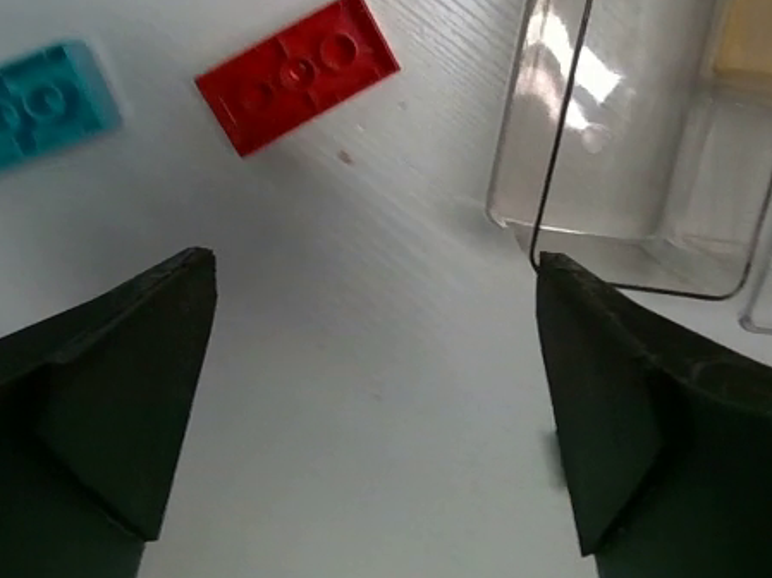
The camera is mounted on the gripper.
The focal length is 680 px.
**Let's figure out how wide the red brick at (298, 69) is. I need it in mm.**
32mm

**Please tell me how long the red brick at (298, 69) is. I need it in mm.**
65mm

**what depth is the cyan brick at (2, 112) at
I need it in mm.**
225mm

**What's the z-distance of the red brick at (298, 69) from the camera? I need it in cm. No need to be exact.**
24cm

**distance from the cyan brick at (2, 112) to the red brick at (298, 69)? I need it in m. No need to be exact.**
0.10m

